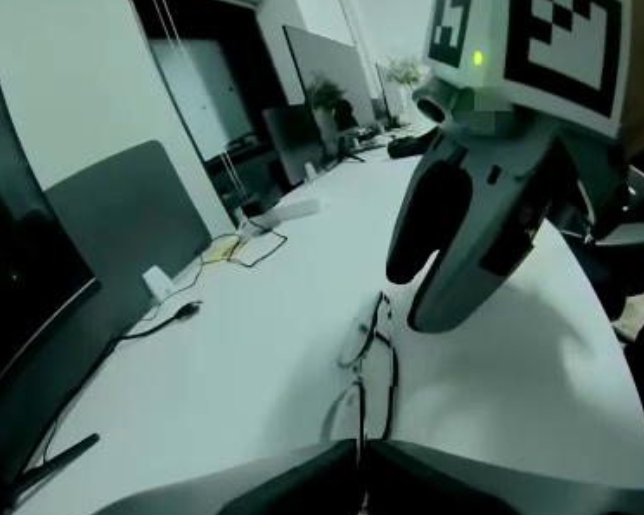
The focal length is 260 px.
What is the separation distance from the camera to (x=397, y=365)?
16.9 cm

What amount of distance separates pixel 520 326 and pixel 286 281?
26.7 cm

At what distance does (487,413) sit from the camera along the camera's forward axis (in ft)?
0.373

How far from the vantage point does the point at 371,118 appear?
1.272 meters

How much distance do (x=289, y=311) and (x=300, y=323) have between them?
2.9cm

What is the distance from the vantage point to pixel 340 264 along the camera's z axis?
32.7cm

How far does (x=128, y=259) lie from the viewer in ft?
1.354

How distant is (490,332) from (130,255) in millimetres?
524

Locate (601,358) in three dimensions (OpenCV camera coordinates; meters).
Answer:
(0.181, 0.055, 0.104)

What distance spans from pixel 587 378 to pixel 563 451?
0.054 metres

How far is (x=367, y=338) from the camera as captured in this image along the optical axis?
0.665 ft

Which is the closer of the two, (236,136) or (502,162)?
(502,162)

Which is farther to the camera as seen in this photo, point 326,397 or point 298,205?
point 298,205

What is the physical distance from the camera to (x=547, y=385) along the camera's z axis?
109mm

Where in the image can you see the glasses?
(374,368)

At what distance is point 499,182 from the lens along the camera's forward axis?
0.095 meters

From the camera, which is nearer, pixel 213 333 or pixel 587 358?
pixel 587 358

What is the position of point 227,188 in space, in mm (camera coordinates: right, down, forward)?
(-381, -286, 1070)
